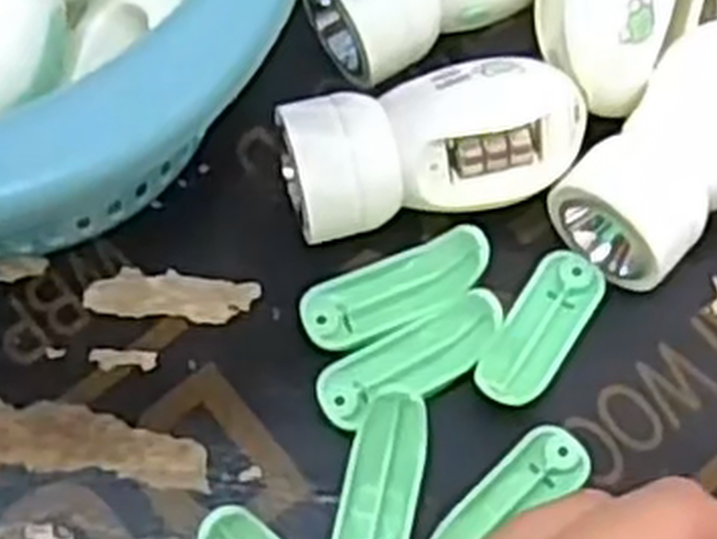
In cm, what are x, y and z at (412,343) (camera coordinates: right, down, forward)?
(1.1, 1.6, 25.4)

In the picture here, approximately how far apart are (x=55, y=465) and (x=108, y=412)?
0.015 m

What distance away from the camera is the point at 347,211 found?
10.01 inches

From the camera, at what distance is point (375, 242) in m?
0.272

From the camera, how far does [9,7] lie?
0.228 metres

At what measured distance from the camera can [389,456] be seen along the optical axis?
0.245 meters

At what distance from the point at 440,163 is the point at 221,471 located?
0.079m

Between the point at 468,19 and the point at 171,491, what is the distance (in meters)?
0.124

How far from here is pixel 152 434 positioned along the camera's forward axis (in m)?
0.255

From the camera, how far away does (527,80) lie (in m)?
0.258

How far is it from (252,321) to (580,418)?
7.4cm

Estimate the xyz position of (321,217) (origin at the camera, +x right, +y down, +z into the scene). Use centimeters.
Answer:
(-0.8, -1.1, 25.3)

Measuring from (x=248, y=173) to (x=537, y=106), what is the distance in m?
0.068

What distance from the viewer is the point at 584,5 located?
256 mm

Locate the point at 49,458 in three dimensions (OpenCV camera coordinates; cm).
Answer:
(-6.4, 4.0, 25.3)

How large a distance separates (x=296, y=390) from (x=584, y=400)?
62mm

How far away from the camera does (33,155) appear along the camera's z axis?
17.6cm

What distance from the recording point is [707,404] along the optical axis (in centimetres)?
25.7
